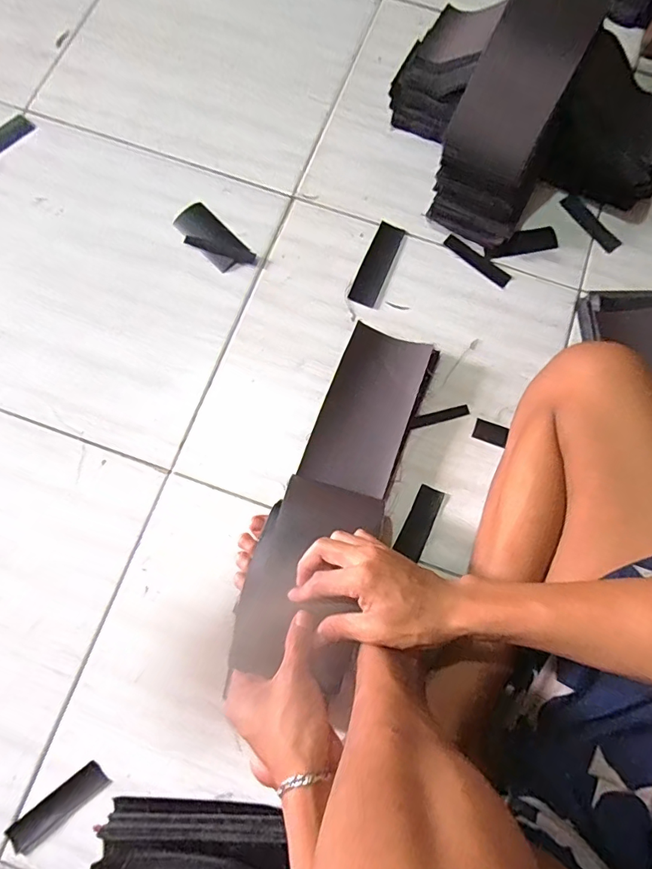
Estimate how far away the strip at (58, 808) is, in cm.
46.2
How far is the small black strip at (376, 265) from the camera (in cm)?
61.6
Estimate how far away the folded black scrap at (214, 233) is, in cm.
60.7
